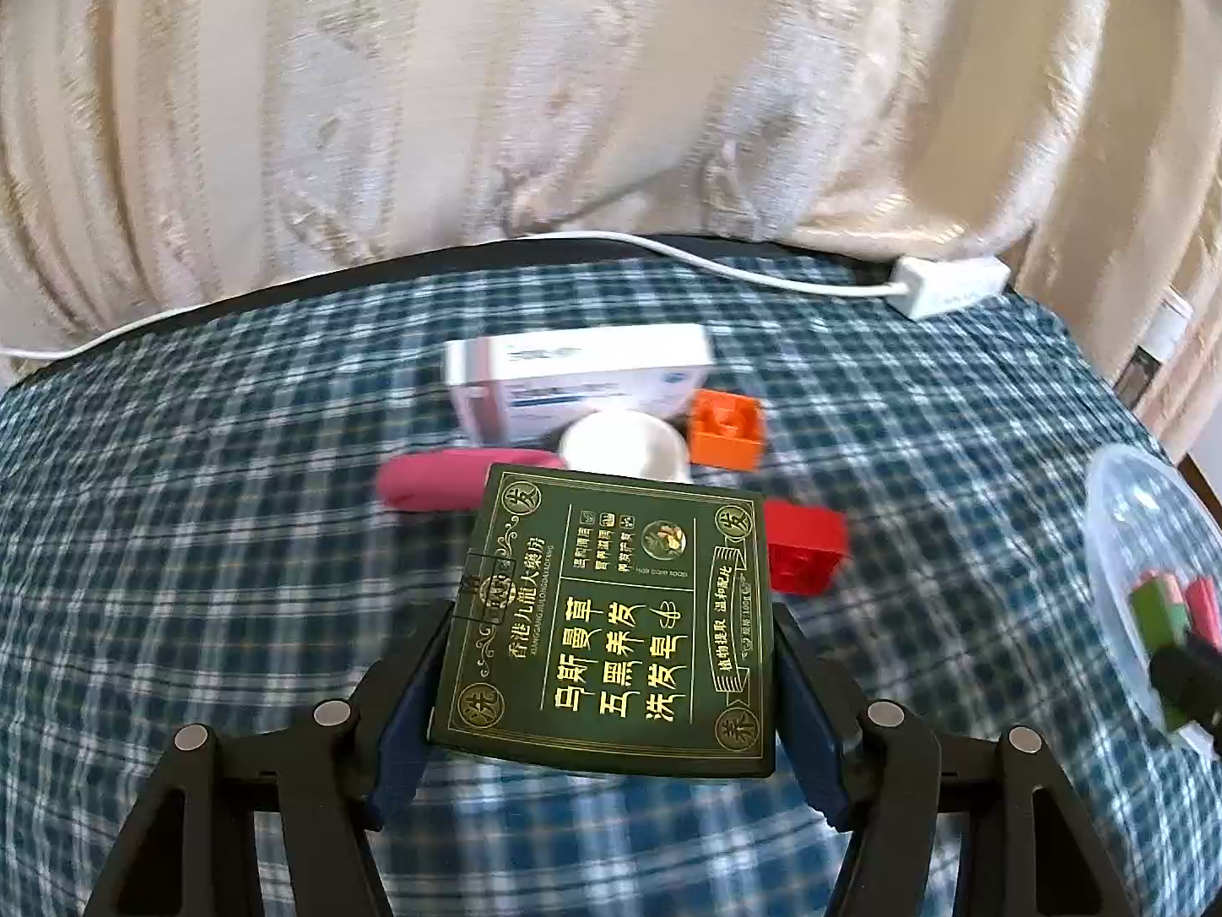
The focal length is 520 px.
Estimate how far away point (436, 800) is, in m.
0.14
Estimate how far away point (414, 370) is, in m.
0.28
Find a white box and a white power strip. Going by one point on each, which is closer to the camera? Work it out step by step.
White box: at (518, 389), depth ≈ 19.7 cm
White power strip: at (935, 286), depth ≈ 33.5 cm
Comparison: 19.7 < 33.5
Closer: white box
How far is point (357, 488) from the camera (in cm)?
22.1
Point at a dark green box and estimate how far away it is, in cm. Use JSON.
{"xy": [612, 629], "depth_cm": 9.7}
